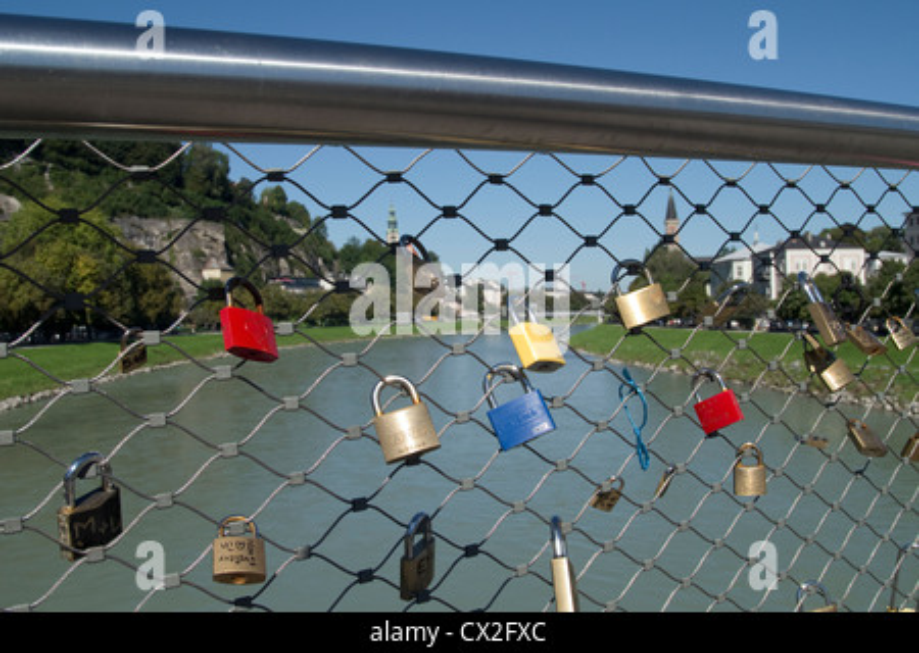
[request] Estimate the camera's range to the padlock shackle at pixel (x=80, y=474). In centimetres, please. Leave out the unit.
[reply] 78.8
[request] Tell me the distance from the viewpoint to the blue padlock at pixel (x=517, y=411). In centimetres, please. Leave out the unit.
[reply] 87.4
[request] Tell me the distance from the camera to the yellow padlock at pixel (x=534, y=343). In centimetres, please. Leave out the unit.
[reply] 88.8
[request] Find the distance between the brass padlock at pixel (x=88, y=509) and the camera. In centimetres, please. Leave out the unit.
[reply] 78.9
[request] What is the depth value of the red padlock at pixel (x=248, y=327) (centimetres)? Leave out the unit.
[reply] 78.3
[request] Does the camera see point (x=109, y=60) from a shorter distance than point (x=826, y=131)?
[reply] Yep
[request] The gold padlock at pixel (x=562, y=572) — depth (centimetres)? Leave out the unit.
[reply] 75.9
